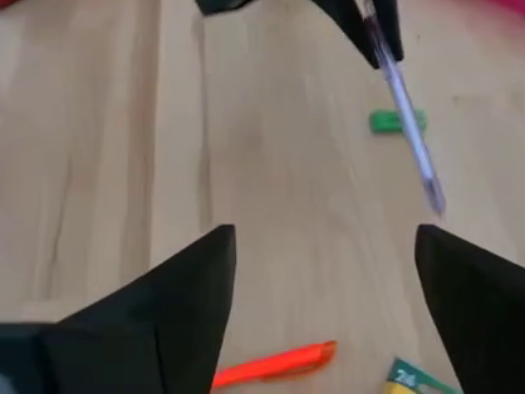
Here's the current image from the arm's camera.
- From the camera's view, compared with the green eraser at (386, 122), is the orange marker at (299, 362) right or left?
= left
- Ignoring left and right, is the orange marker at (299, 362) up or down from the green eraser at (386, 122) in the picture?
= down
